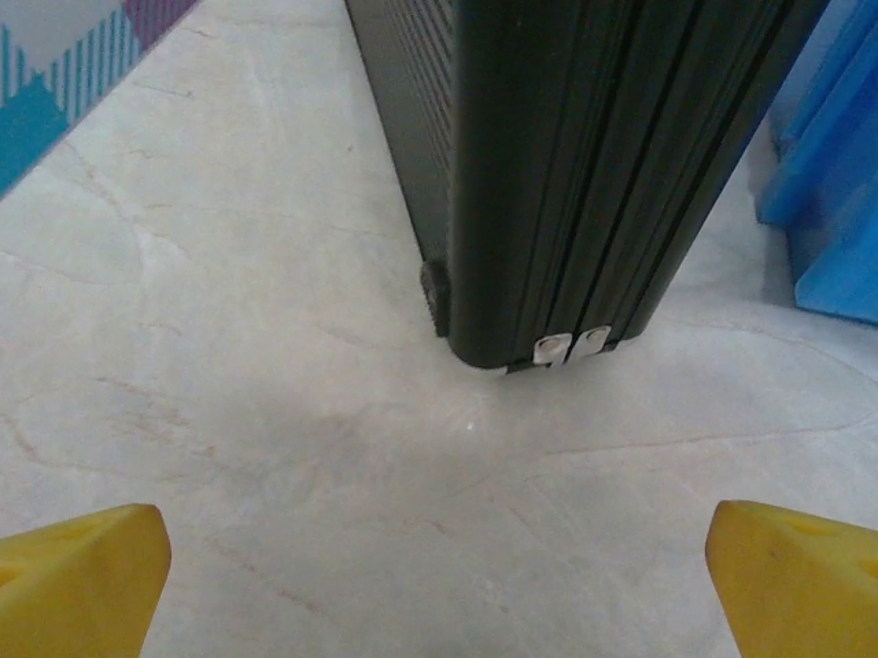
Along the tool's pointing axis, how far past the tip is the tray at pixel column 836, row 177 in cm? 11 centimetres
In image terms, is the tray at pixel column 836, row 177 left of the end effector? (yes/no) no
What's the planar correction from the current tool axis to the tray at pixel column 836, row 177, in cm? right by 13 centimetres; up by 4 centimetres
